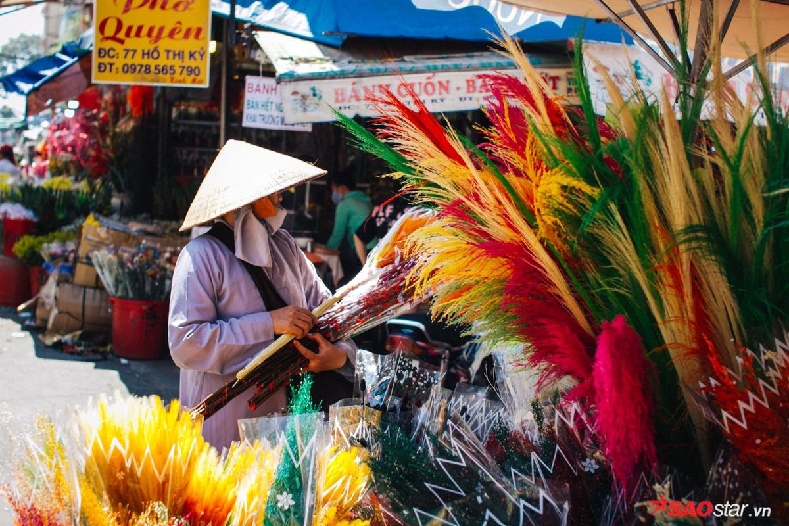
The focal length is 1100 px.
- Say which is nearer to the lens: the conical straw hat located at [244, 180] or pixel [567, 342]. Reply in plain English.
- Comparing the conical straw hat located at [244, 180] with pixel [567, 342], the nearer to the camera is pixel [567, 342].
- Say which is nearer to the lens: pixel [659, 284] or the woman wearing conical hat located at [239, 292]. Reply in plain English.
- Comparing pixel [659, 284] with the woman wearing conical hat located at [239, 292], the nearer to the camera is pixel [659, 284].
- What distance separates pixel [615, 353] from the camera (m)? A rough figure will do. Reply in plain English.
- The image puts pixel [615, 353] at a depth of 2.2 metres.
